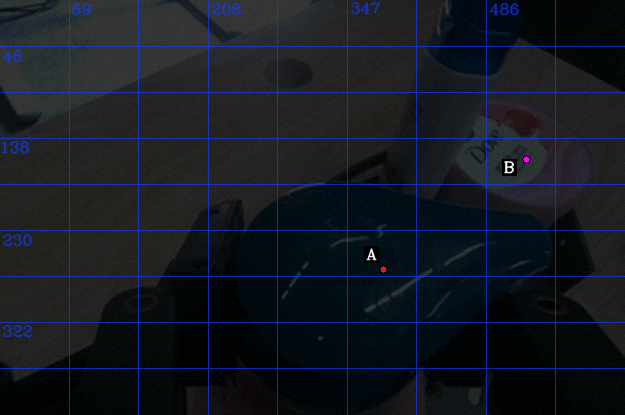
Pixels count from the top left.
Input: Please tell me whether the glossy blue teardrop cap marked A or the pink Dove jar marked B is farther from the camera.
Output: the pink Dove jar
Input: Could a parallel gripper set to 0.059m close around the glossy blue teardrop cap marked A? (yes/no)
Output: yes
